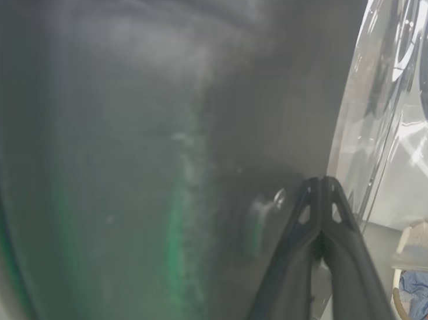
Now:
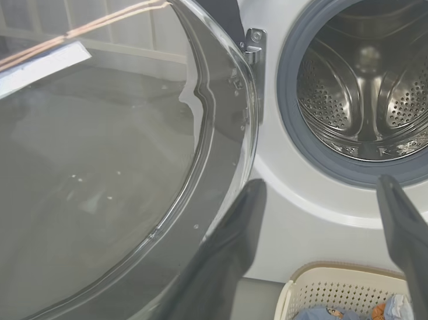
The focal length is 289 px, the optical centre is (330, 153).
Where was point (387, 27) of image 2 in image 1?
out of view
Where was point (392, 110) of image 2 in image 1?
out of view
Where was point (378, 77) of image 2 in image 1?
out of view
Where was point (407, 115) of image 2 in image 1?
out of view
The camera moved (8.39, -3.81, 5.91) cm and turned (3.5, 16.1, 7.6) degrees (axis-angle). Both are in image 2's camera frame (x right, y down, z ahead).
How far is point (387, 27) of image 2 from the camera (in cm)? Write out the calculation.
Same point in image 1: out of view, so can't triangulate
Depth by eye ~ 70.4 cm
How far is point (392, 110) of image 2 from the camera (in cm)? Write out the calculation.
Same point in image 1: out of view, so can't triangulate
Depth by eye ~ 80.8 cm
